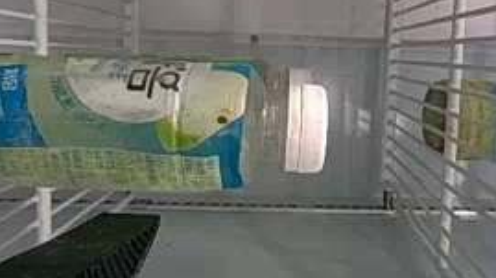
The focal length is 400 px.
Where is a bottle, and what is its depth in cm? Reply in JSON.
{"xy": [139, 124], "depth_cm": 15.3}
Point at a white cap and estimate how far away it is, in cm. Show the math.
Position in the image: (307, 115)
Opposite edges: (289, 120), (328, 122)
Span in pixels = sqrt((328 - 289)**2 + (122 - 120)**2) = 39 px
Real span ~ 1.7 cm
Depth = focal length * real span / span in pixels = 400 * 1.7 / 39 = 17.4 cm
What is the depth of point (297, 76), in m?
0.183
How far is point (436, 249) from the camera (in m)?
0.309
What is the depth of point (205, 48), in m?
0.444
